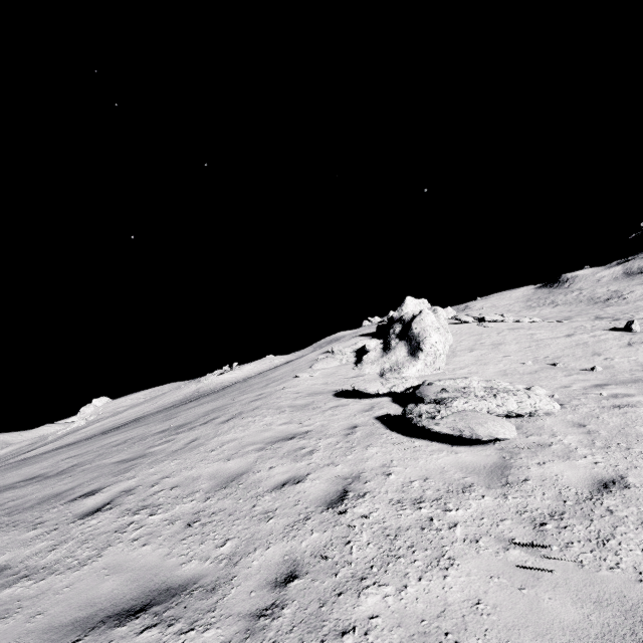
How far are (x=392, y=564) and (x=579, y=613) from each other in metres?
1.37

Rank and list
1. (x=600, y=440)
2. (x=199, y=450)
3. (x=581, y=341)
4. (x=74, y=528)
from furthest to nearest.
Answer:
(x=581, y=341)
(x=199, y=450)
(x=600, y=440)
(x=74, y=528)

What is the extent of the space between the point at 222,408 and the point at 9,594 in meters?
8.02

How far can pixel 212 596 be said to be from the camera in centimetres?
293

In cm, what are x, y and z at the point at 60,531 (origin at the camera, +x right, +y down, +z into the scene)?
(-392, 316, 483)

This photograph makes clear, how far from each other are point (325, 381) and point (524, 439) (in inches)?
308

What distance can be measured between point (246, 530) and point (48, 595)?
6.79 ft

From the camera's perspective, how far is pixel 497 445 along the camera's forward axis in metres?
5.33

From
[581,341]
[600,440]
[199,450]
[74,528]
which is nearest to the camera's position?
[74,528]

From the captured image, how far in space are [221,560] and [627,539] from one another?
396 cm

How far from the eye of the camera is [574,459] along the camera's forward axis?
15.2 feet

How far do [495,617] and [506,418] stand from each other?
5.04 meters

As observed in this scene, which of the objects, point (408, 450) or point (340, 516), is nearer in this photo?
point (340, 516)

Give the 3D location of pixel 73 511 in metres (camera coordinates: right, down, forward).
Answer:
(-4.19, 3.22, 5.43)

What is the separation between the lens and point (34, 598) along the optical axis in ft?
11.1

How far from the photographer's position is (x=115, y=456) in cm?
885

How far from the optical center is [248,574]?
3150mm

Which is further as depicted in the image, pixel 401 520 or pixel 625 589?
pixel 401 520

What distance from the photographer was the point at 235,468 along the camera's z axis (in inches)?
231

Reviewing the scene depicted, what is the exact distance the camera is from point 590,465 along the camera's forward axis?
4422 millimetres

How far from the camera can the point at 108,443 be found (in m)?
11.1

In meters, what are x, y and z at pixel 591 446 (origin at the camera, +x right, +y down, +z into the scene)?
(4.19, 1.94, 5.00)

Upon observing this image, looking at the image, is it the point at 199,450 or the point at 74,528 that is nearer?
the point at 74,528
